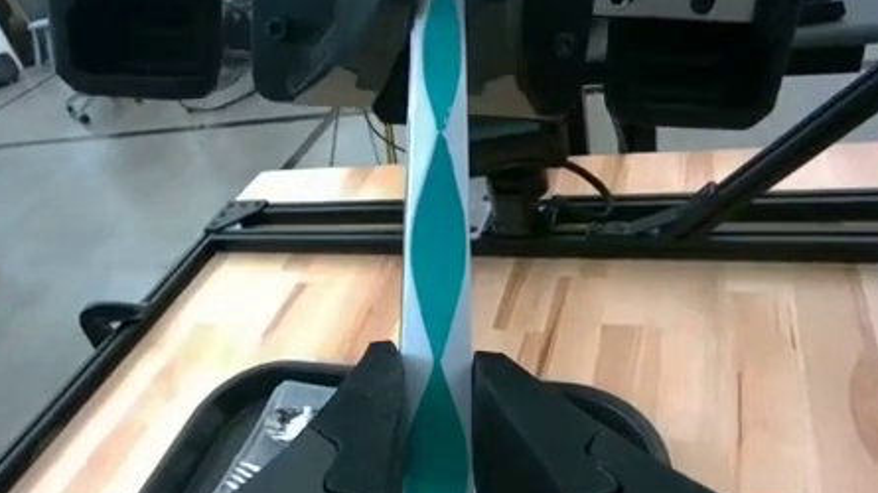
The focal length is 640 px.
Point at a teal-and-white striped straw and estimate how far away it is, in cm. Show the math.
Position in the image: (435, 198)
Edges: (403, 256), (470, 256)
Apparent size = 470 - 403 = 67 px
Real size ~ 1.1 cm
Distance = focal length * real size / apparent size = 640 * 1.1 / 67 = 10.5 cm
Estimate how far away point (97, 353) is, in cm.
62.7
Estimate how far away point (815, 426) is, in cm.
38.3
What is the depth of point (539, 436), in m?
0.072
